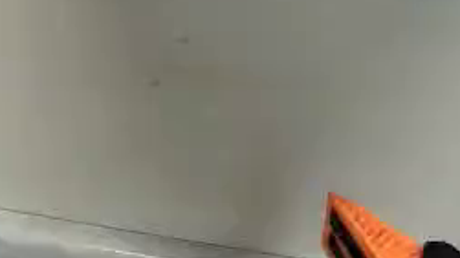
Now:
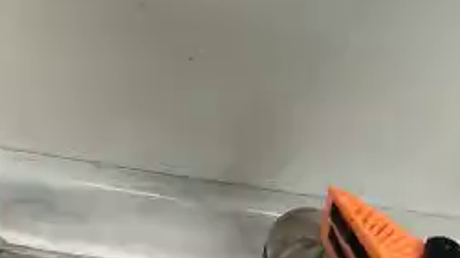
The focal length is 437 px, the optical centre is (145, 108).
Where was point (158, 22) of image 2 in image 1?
[169, 100]
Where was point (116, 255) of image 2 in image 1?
out of view
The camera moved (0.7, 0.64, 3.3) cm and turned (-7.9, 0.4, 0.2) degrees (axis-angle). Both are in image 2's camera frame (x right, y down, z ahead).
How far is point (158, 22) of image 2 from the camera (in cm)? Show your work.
Match in image 1: (169, 100)
Lens distortion: small
With the camera's turn undone = (169, 100) rotated by (7.9, -0.4, -0.2) degrees = (166, 39)
Parallax in y = 39 - 22 = 17 px
Pixels from centre = 39 - 108 = -69 px
Depth = (focal length * move down - pixels from centre * move ahead) / parallax = (437 * 0.64 - (-69) * 3.3) / 17 = (279.68 - (-227.7)) / 17 = 507.38 / 17 = 29.8 cm
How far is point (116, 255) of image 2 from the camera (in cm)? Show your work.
Match in image 1: out of view, so can't triangulate
Depth: about 43.8 cm
